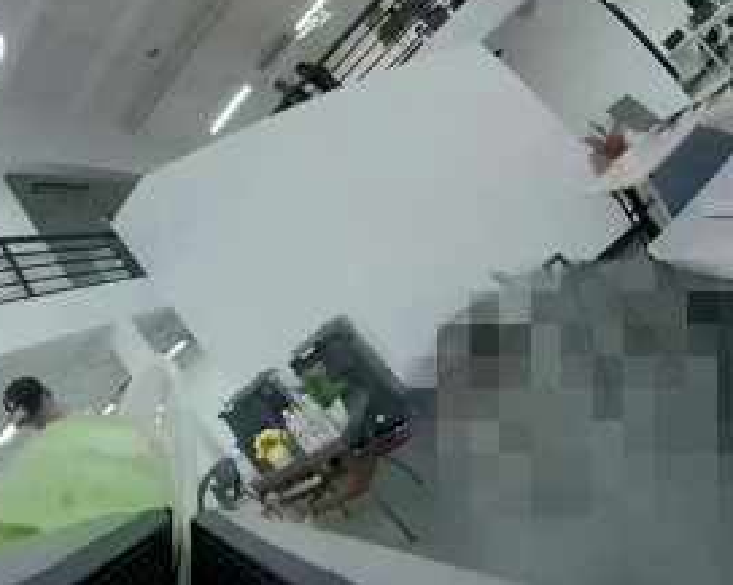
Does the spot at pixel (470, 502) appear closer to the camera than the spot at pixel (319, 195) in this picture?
yep
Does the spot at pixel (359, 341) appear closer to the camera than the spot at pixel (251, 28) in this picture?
yep
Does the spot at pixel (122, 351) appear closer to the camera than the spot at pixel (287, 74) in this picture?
yep
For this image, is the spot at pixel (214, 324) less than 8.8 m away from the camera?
yep
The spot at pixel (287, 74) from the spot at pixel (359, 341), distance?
approx. 6.24 m
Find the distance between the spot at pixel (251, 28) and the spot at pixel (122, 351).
approx. 6.28 m
